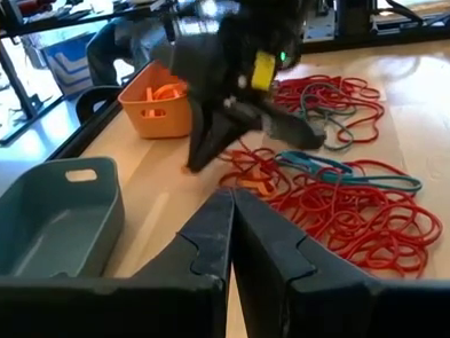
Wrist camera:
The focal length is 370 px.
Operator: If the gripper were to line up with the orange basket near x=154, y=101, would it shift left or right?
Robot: Left
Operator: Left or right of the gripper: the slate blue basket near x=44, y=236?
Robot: Left
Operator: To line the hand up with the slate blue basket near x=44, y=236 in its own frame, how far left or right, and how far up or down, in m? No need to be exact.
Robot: Left 0.16 m, then down 0.16 m
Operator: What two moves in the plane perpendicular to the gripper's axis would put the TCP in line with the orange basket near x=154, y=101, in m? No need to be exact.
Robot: Left 0.07 m, then down 0.06 m
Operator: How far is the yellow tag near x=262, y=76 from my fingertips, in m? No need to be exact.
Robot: 0.20 m
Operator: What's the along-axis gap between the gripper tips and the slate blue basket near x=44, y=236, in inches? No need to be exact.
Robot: 8 in
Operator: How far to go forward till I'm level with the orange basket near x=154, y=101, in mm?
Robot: 344 mm
